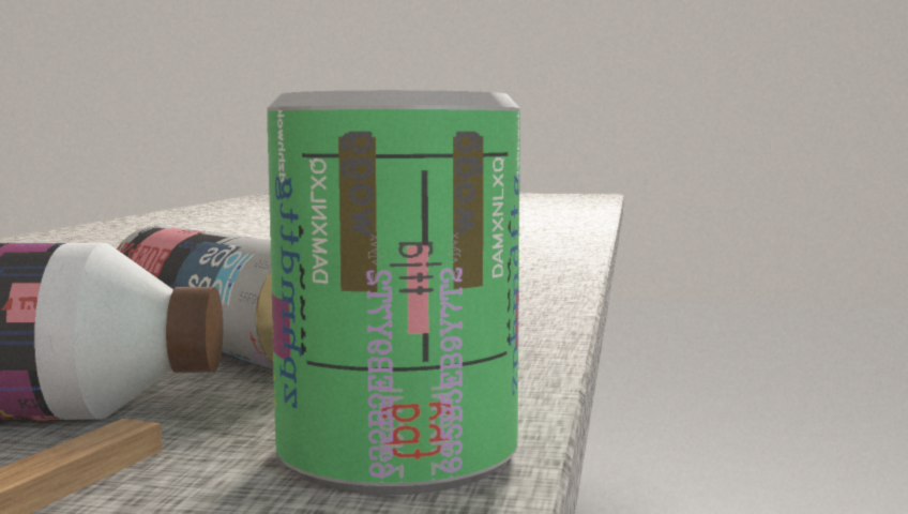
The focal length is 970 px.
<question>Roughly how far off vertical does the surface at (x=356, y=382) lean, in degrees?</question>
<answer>0 degrees</answer>
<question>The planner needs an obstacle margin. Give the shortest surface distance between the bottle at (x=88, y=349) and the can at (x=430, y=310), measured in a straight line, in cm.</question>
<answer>3.5 centimetres</answer>
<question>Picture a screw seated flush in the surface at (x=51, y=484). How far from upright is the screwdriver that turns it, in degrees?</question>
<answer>90 degrees</answer>
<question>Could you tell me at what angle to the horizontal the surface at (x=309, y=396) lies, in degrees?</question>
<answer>90 degrees</answer>
